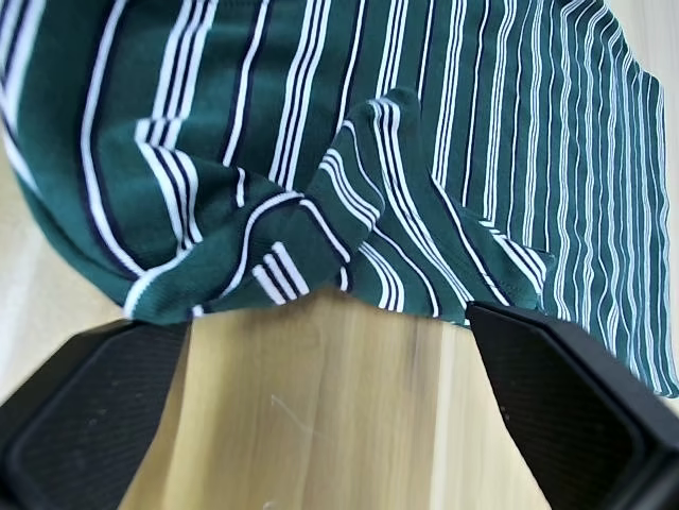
[INFO] camera depth of the point at column 273, row 150: 5in
[INFO] the point at column 201, row 282 camera range: 3in
[INFO] lens-to-point at column 350, row 397 distance: 5in
[INFO] the point at column 405, row 310 distance from viewpoint: 6in
[INFO] which nearer the point at column 9, row 121 vs the point at column 590, row 253: the point at column 9, row 121
[INFO] est. distance the point at column 201, row 282 to the point at column 455, row 271: 5in
